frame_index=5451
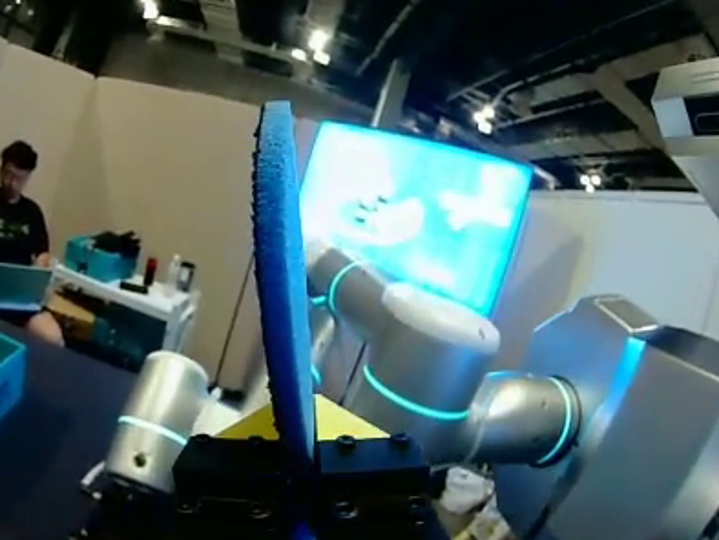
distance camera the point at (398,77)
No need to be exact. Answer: 17 feet
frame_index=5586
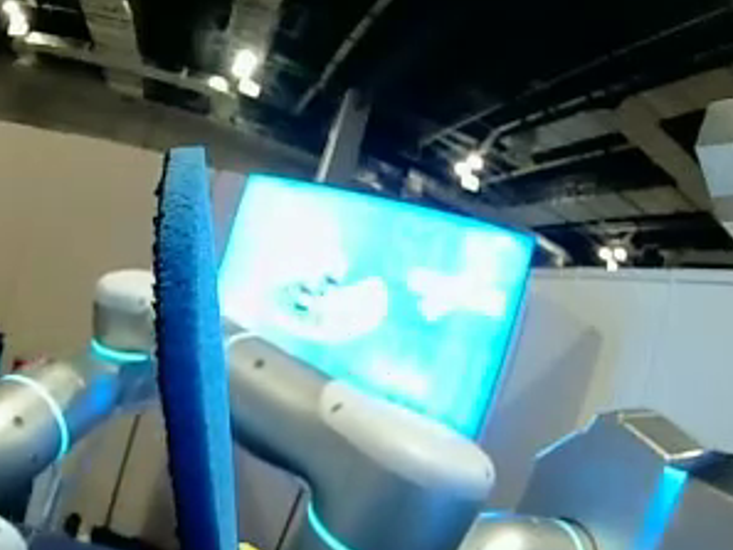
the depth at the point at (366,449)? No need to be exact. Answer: 1 foot
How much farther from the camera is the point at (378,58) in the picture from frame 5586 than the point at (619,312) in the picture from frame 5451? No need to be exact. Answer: 15 feet
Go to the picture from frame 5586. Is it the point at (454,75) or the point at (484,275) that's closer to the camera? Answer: the point at (484,275)
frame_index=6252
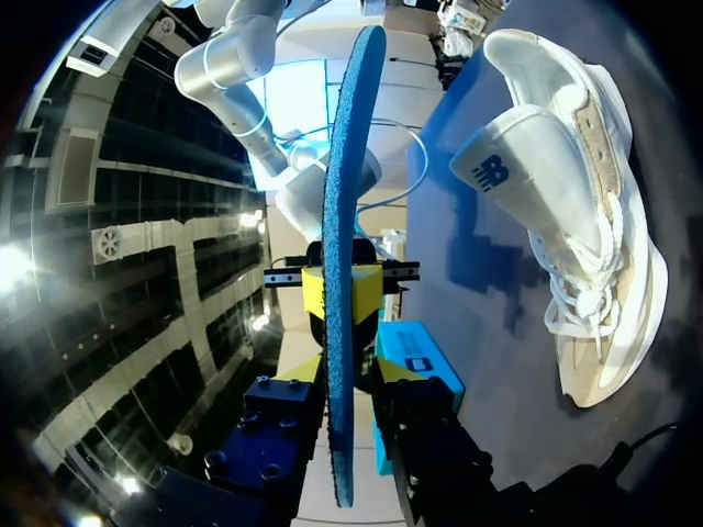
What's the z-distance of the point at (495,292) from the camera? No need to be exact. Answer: 1 foot
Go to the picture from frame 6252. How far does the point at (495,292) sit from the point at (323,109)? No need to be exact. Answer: 5 feet
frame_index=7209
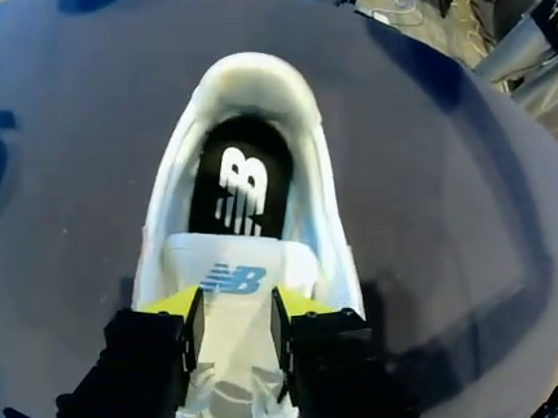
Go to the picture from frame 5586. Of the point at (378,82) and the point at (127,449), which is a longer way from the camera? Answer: the point at (378,82)
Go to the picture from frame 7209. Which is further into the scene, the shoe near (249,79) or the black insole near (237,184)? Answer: the black insole
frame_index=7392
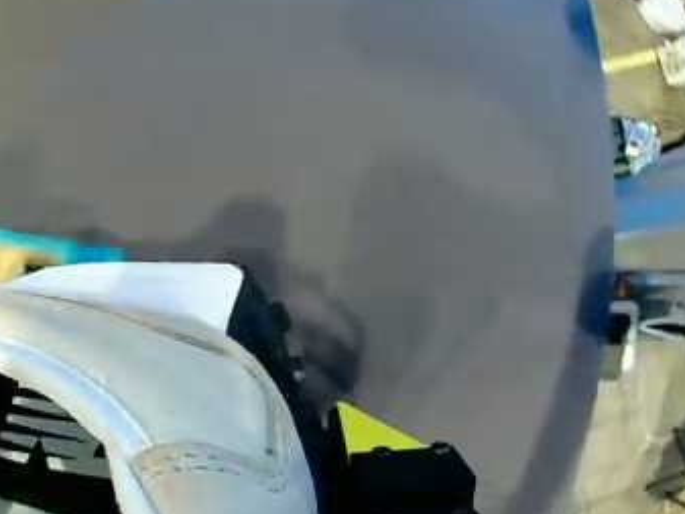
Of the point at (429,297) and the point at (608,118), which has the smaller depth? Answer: the point at (429,297)
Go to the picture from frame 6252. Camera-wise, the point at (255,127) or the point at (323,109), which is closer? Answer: the point at (255,127)
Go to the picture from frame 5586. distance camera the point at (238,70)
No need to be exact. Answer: 18 feet
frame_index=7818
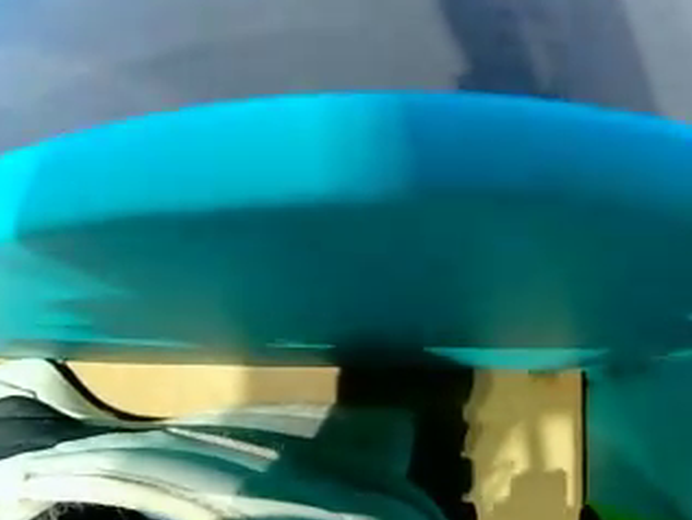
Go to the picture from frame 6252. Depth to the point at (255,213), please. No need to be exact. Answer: 19 feet
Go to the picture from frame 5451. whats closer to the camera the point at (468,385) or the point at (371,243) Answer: the point at (468,385)
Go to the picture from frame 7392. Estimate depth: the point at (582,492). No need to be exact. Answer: 5 feet
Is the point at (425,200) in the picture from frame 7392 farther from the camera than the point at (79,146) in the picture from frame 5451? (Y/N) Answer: N
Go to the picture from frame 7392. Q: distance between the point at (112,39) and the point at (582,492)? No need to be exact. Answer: 7 feet
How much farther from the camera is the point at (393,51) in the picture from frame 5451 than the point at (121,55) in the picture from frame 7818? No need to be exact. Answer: 15 feet
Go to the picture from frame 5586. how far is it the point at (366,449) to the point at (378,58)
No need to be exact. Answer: 17 feet
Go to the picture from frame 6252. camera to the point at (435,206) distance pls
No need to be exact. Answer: 2 feet
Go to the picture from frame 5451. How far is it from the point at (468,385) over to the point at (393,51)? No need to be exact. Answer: 18 feet
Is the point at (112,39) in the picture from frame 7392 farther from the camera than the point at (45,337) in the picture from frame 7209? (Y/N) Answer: Y
